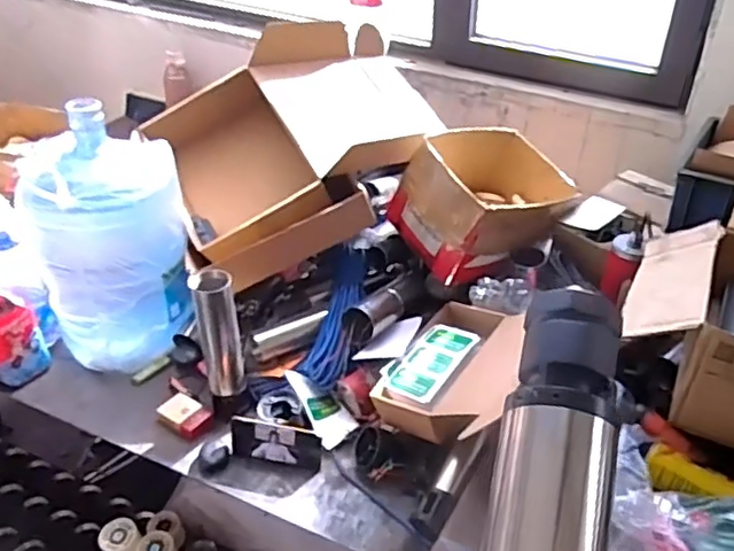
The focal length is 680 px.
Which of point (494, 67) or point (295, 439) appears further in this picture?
point (494, 67)

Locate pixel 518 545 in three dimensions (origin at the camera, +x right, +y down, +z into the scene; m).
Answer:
(0.074, 0.131, 0.322)

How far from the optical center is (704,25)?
146.7 centimetres

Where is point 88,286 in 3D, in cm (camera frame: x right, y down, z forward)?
(-49.9, 2.0, 130.6)

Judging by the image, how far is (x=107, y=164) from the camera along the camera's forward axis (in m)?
1.319

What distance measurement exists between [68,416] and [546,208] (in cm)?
101.8

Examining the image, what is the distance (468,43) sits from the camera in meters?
1.848

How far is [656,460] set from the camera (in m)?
0.967

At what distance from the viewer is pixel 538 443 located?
0.348m

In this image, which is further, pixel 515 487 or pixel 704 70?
pixel 704 70

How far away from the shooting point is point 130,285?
52.82 inches

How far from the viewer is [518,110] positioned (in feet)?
5.816

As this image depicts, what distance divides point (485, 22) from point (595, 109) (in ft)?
1.257

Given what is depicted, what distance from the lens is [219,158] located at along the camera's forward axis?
1582mm

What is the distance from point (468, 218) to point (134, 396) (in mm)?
720

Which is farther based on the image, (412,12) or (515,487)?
(412,12)

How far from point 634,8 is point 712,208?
672mm

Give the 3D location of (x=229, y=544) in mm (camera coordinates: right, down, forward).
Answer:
(-290, 583, 1513)

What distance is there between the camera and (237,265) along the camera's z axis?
1.303 meters

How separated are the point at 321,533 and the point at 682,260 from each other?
2.419 ft

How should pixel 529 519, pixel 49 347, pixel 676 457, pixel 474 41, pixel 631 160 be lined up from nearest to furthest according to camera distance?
1. pixel 529 519
2. pixel 676 457
3. pixel 49 347
4. pixel 631 160
5. pixel 474 41

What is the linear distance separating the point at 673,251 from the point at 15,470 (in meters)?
1.497

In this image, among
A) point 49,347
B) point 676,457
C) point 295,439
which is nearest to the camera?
point 676,457
